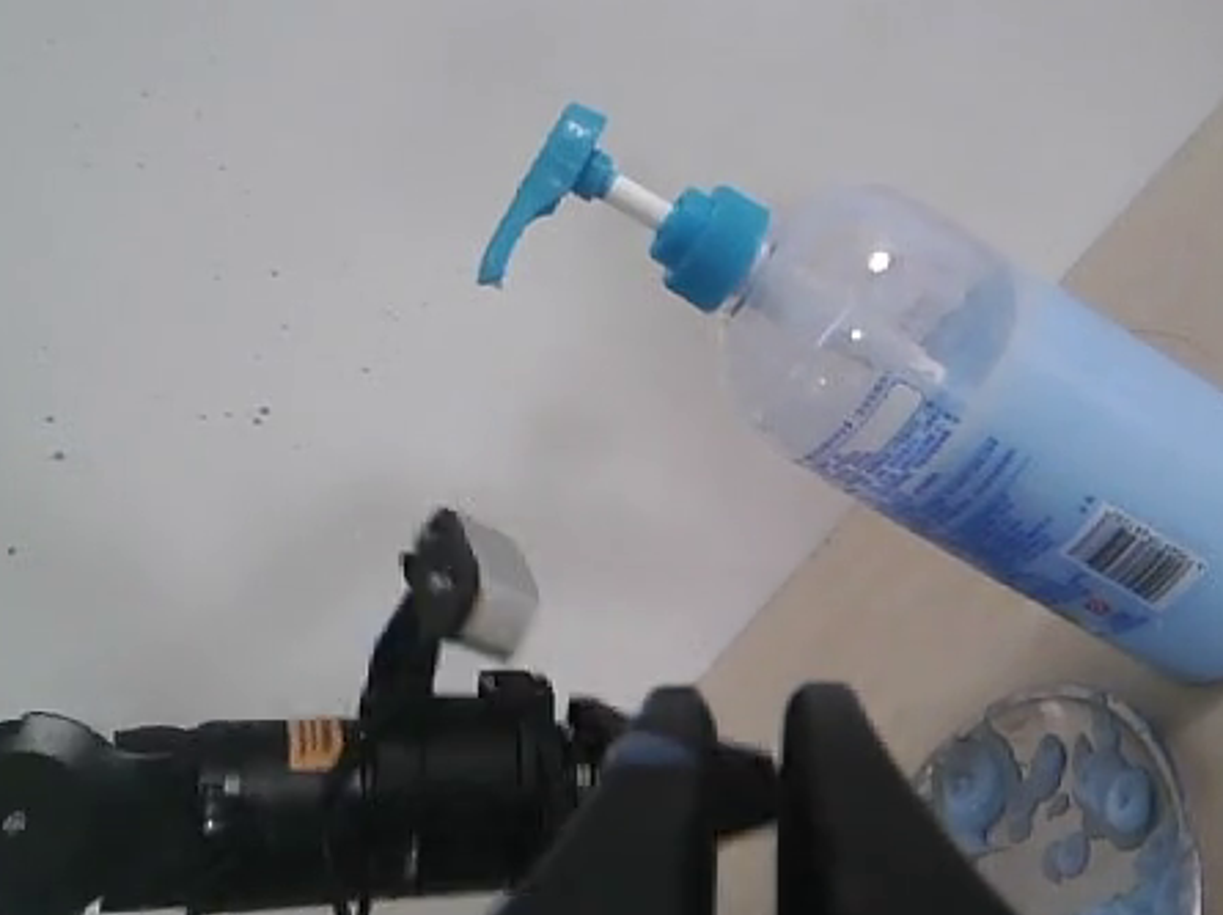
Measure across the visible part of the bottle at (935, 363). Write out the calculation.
Physical span ~ 8.1 cm
Edges: (857, 498), (998, 255)
Span in the image = sqrt((998 - 857)**2 + (498 - 255)**2) = 281 px
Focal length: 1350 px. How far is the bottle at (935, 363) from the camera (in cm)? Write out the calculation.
Depth = focal length * physical span / span in the image = 1350 * 8.1 / 281 = 38.9 cm
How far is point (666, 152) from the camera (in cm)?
65.4
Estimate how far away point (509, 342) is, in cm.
71.2
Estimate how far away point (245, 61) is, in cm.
63.6
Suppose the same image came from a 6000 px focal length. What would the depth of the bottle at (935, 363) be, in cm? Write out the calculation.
Depth = focal length * physical span / span in the image = 6000 * 8.1 / 281 = 173.0 cm
